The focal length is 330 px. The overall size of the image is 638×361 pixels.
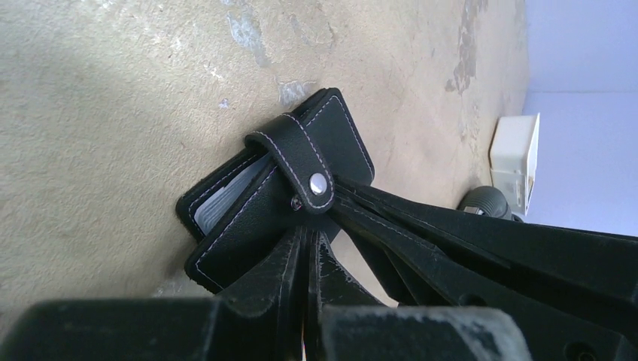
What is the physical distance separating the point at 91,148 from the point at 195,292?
73 mm

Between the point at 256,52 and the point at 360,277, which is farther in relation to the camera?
the point at 360,277

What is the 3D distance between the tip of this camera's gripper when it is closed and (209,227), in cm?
4.3

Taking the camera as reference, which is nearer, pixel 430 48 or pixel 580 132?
pixel 430 48

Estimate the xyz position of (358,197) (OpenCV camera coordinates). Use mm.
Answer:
(16, 7, 150)

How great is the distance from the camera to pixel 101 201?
10.5 cm

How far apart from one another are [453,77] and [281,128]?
0.288 m

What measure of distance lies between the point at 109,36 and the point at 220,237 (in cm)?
7.7

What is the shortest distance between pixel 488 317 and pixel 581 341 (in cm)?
10.2

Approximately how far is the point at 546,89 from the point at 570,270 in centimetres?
93.9

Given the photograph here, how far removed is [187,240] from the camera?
133 millimetres

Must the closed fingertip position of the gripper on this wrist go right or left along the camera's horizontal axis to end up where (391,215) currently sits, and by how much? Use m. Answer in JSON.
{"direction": "right", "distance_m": 0.038}

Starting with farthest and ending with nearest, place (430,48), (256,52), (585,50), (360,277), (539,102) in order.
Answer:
(539,102) → (585,50) → (430,48) → (360,277) → (256,52)

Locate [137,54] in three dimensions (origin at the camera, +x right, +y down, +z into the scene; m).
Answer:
(-0.061, -0.042, 0.106)

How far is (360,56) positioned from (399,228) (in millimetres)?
120

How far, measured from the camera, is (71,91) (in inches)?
3.69

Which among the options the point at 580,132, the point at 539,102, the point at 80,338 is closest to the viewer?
the point at 80,338

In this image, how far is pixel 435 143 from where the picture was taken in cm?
34.5

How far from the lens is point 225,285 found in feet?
0.430

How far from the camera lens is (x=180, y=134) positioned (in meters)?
0.122

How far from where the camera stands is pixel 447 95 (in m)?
0.351

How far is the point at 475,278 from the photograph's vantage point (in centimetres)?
12.2

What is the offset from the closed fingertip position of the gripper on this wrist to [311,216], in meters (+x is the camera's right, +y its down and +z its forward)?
(0.002, -0.007, 0.016)

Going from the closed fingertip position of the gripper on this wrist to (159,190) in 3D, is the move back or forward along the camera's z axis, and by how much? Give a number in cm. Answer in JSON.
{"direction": "back", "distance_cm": 2.9}

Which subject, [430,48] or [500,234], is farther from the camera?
[430,48]

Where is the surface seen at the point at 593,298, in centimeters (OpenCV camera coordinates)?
(9.2, 4.0, 10.9)

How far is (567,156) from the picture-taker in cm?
80.0
